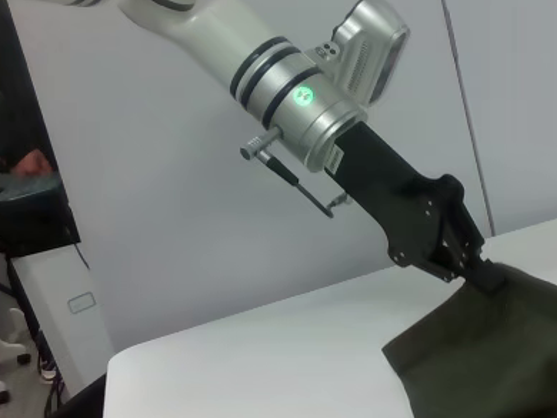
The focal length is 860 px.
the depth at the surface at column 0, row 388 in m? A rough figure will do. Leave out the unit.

2.84

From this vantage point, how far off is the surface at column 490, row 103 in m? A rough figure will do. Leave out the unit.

0.88

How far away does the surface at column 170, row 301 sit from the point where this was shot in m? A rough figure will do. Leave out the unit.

0.88

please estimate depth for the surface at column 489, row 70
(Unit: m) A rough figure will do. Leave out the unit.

0.88

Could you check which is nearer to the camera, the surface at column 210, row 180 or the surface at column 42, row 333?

surface at column 210, row 180

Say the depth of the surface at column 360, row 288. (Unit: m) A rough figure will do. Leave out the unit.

0.83

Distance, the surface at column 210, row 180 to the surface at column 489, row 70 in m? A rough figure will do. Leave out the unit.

0.31

